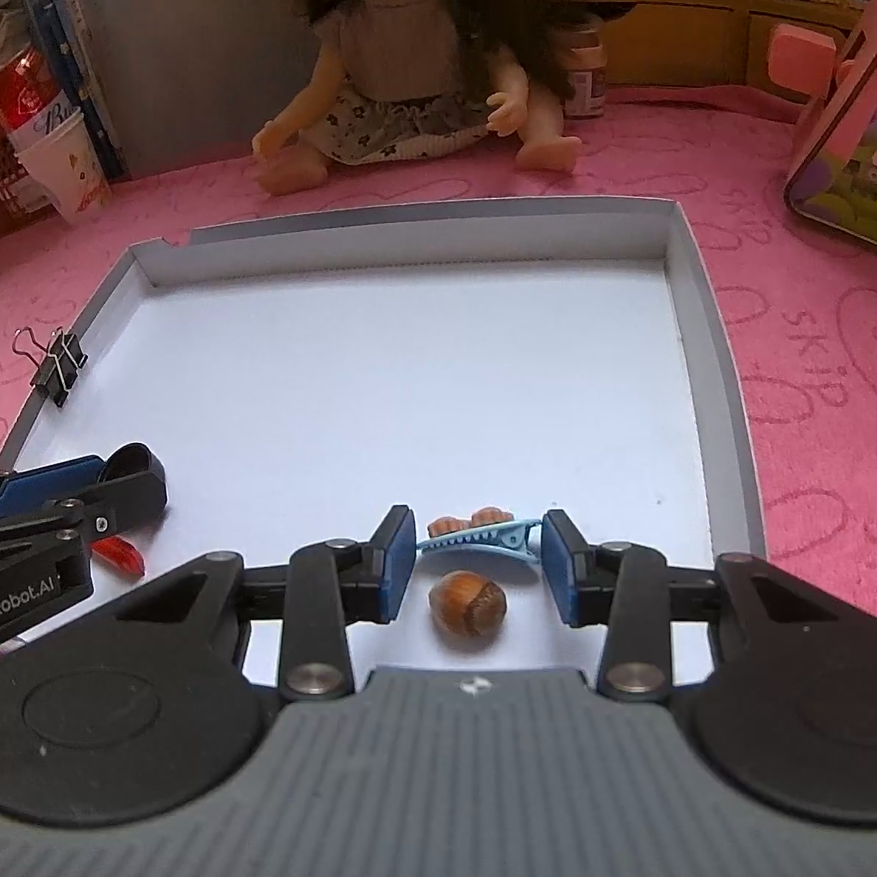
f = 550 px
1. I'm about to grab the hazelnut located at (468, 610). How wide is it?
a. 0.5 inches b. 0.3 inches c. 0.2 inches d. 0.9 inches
d
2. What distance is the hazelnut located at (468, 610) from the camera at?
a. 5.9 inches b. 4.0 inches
a
